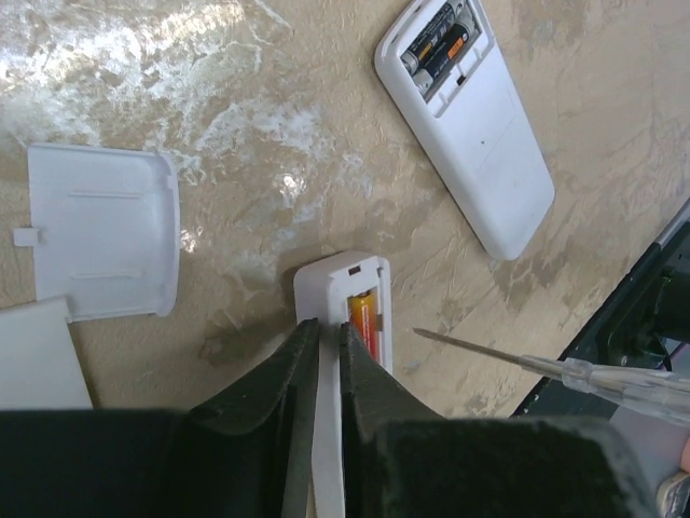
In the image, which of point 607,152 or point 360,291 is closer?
point 360,291

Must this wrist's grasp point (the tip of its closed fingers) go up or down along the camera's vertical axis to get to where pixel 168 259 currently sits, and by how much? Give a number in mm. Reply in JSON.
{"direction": "up", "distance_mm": 25}

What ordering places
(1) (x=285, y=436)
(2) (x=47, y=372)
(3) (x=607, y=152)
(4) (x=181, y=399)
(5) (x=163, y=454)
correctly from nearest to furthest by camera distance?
(5) (x=163, y=454) → (1) (x=285, y=436) → (2) (x=47, y=372) → (4) (x=181, y=399) → (3) (x=607, y=152)

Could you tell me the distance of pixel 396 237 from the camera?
0.191m

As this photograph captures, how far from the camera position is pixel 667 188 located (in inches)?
15.42

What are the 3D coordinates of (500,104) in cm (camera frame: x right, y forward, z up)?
(6.7, 18.8, 7.1)

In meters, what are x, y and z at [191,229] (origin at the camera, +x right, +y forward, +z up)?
(-0.052, 0.135, 0.011)

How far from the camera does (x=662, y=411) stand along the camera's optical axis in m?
0.107

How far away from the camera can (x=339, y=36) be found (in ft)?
0.501

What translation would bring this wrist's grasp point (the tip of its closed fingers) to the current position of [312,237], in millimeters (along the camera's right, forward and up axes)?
(-7, 15, 34)

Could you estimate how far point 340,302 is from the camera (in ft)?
0.492

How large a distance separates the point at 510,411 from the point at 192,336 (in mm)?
238

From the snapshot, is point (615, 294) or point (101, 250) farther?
point (615, 294)

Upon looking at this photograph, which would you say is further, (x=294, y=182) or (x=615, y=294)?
(x=615, y=294)

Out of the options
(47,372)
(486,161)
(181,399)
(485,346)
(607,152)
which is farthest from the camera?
(607,152)

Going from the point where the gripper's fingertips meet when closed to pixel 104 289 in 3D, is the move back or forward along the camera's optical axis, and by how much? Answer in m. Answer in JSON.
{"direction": "back", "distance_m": 0.027}

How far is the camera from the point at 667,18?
315 mm

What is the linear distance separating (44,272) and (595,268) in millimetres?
352

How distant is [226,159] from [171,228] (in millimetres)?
29

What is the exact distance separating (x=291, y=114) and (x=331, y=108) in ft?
0.057

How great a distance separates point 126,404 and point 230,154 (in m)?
0.087

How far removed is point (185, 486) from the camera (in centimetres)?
4.0

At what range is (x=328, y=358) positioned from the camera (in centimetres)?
15.5

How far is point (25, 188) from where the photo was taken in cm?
10.7

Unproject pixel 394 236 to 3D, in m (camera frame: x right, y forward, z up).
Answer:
(0.019, 0.190, 0.012)

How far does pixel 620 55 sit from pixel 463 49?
0.181 metres

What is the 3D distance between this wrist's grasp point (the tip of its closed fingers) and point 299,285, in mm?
20
